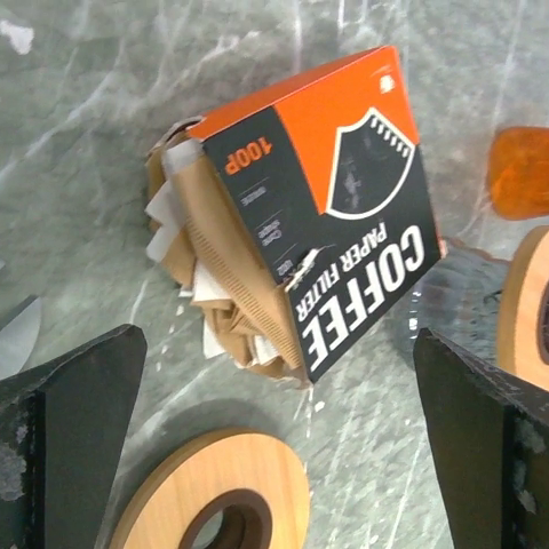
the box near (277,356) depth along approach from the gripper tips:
53 millimetres.
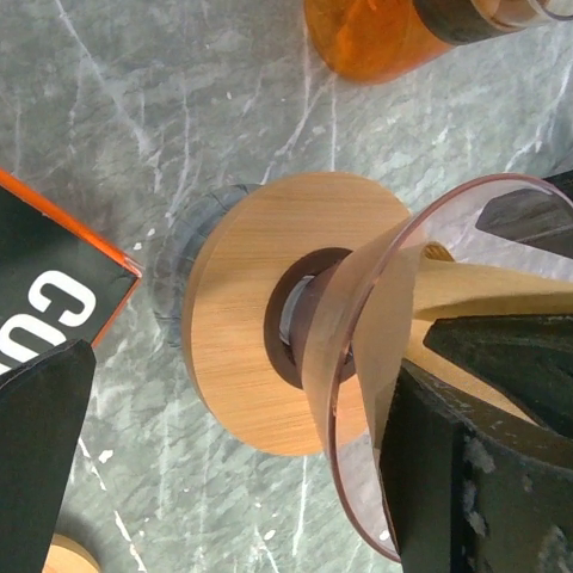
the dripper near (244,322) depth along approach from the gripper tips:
33 millimetres.
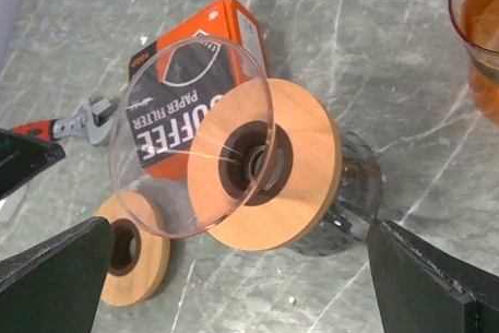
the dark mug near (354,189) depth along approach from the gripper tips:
134 millimetres.
